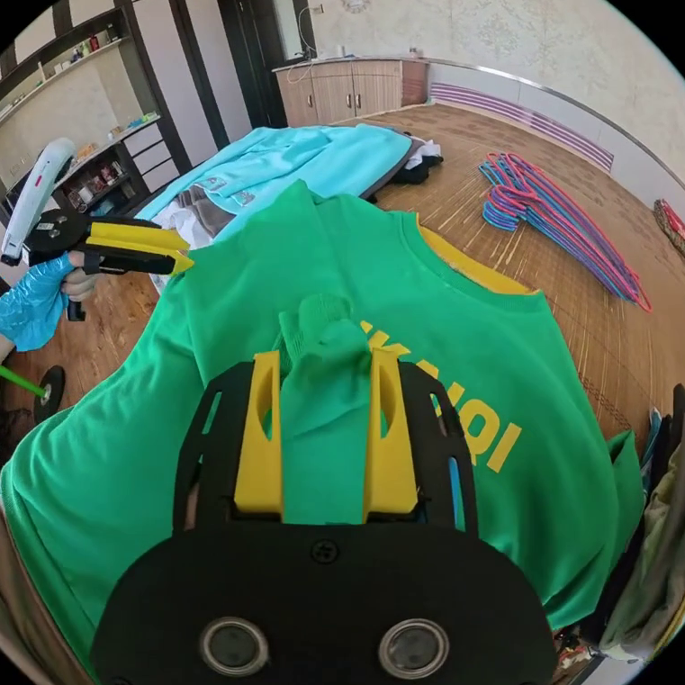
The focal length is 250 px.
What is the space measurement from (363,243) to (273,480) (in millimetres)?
340

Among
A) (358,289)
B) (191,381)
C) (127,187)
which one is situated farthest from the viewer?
(127,187)

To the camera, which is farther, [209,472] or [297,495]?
[297,495]

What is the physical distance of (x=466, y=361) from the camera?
0.257 metres

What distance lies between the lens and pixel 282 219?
319 mm

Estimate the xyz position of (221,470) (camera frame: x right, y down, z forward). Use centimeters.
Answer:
(-3.4, 3.7, 6.1)

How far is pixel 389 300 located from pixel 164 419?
29.0 centimetres

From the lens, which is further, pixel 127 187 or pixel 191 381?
pixel 127 187

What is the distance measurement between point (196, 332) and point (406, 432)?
268mm

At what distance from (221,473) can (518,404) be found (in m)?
0.272

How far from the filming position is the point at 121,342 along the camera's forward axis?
1.071m

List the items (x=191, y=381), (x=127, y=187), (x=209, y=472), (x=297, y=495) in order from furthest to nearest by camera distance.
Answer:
1. (x=127, y=187)
2. (x=191, y=381)
3. (x=297, y=495)
4. (x=209, y=472)

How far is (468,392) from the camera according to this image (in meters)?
0.240

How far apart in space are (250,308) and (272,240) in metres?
0.098

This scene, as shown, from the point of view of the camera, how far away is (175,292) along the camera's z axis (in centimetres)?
28.7

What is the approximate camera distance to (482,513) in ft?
0.550

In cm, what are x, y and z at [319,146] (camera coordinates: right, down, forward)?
(-5.1, -52.0, 55.0)

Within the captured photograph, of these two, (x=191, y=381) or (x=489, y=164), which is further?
(x=489, y=164)

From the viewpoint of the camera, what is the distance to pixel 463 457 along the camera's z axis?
0.070m

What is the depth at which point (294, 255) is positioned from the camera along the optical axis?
1.048 ft

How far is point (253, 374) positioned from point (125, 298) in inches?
72.59

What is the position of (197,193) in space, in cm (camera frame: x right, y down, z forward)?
(-33.7, -36.1, 47.6)

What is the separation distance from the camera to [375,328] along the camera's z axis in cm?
28.3
